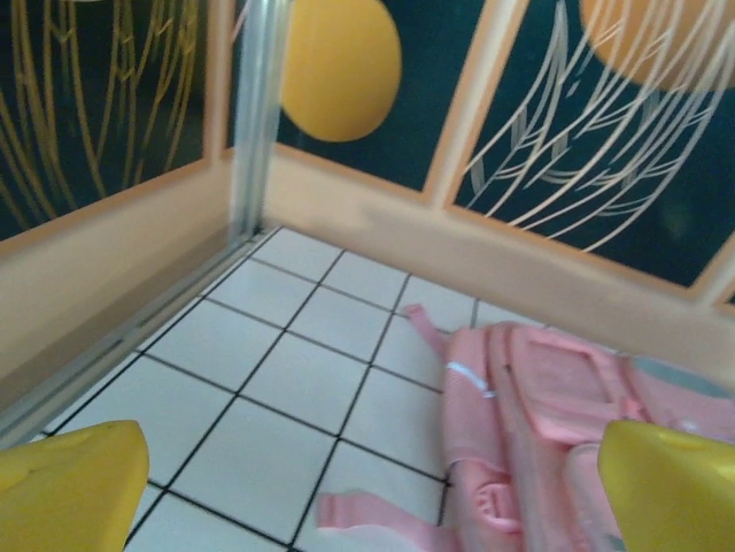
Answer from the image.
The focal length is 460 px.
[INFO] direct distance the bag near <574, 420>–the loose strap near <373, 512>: 7 inches.
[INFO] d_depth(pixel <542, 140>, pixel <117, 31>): 6 inches.
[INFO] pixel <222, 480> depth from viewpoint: 14 inches.
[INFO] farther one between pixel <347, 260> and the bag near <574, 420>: Pixel <347, 260>.
